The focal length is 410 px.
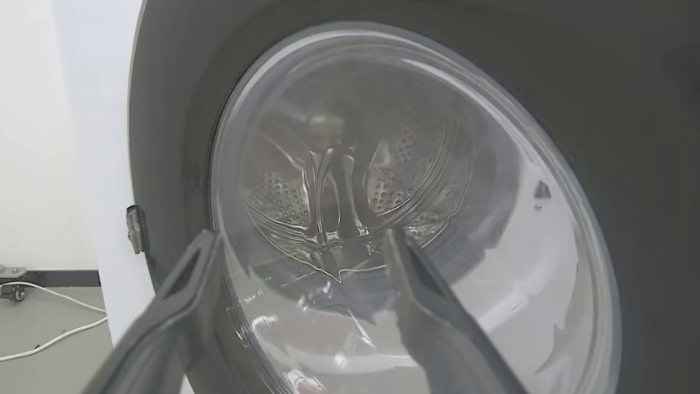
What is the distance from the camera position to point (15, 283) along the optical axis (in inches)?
39.14

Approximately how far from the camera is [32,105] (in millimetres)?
881

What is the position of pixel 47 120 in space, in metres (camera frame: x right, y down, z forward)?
(-0.705, -0.180, 0.898)

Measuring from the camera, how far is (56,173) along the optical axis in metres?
0.944

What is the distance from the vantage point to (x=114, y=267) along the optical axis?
42.9cm

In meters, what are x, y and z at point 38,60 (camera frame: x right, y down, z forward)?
(-0.687, -0.304, 0.851)

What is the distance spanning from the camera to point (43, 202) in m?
0.965

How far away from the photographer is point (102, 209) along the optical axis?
40.4 centimetres

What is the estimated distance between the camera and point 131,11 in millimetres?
349

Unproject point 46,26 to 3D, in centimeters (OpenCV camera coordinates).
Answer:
(-64.5, -36.5, 82.2)

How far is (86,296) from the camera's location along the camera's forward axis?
1018 millimetres

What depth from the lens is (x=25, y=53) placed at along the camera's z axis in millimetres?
841
